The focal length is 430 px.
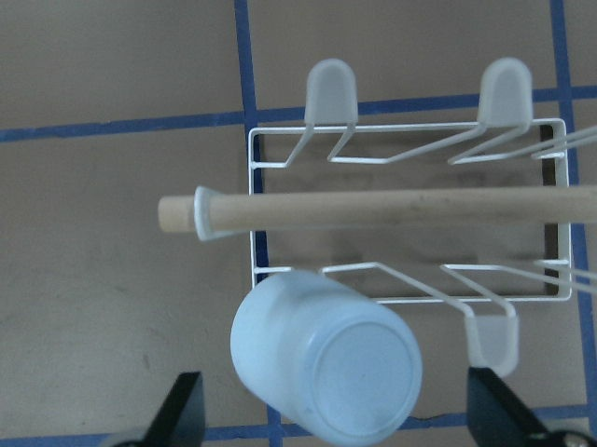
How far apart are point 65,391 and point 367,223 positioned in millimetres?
299

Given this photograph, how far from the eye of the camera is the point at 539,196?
0.15 m

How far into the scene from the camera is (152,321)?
1.083 ft

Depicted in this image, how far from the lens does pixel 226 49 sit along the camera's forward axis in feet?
1.08

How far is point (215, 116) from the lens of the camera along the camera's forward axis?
33.0 cm

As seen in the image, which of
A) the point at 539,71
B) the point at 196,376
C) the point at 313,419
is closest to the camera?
the point at 196,376

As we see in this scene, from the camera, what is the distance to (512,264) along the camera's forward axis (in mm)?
323

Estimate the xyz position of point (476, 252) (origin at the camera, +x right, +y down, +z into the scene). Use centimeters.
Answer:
(13.1, 2.2, 32.4)

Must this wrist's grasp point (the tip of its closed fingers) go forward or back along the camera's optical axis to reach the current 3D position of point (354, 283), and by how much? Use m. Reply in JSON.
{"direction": "forward", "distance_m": 0.166}

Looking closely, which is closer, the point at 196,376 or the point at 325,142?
the point at 196,376

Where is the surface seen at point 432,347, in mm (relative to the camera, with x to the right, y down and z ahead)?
(99, 93, 325)

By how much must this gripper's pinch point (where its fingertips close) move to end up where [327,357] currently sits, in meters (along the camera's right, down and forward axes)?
(-0.002, -0.008, 0.000)

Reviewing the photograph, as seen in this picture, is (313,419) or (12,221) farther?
(12,221)

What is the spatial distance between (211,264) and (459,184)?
196 millimetres

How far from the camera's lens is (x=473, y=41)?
32.5 cm

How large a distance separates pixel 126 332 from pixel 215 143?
15.9cm

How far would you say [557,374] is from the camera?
32.2 centimetres

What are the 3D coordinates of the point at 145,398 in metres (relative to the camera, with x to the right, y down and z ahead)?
(-0.118, 0.133, 0.330)

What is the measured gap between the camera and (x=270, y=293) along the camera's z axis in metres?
0.22

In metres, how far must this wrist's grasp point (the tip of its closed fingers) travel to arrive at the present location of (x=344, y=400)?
0.01

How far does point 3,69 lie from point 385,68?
29.5 centimetres

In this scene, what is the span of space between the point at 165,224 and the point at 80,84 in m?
0.24

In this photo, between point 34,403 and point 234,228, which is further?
point 34,403

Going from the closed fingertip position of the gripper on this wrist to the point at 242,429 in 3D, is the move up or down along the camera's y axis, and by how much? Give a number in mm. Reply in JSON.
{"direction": "down", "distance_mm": 99}

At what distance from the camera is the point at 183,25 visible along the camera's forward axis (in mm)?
331

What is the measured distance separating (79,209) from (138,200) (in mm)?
46

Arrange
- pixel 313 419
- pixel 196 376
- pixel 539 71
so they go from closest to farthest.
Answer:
pixel 196 376
pixel 313 419
pixel 539 71
